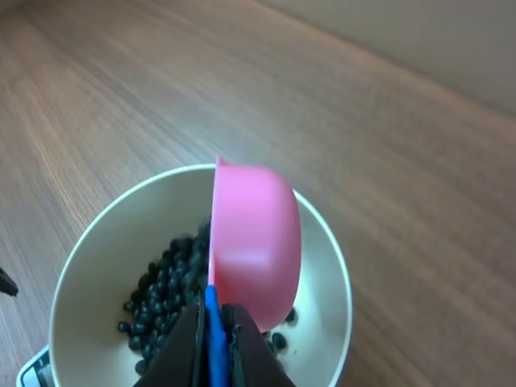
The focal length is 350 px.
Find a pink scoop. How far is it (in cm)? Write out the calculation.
Position in the image: (256, 219)
Edge pixels: (211, 243), (300, 247)
Size in the image = √((300 − 211)² + (247 − 243)²) = 89 px
Actual size ≈ 3.3 cm
Distance = focal length × actual size ÷ size in the image = 350 × 3.3 ÷ 89 = 13.0 cm
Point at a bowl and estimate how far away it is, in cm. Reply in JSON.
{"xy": [160, 211], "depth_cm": 25.0}
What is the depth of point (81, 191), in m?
0.39
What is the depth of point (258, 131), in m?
0.37
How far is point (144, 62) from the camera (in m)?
0.49
